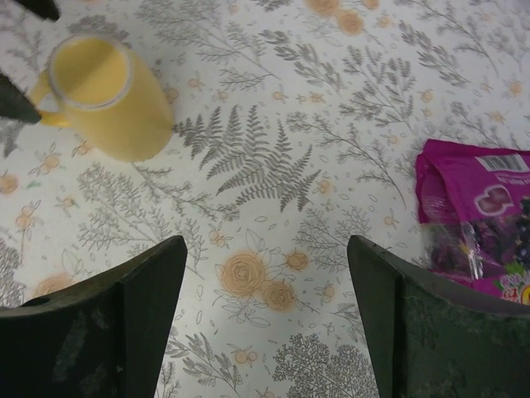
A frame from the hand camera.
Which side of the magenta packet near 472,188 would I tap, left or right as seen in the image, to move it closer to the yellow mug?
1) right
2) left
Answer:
1
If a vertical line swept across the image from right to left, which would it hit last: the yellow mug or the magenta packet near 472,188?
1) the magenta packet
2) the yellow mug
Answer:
2
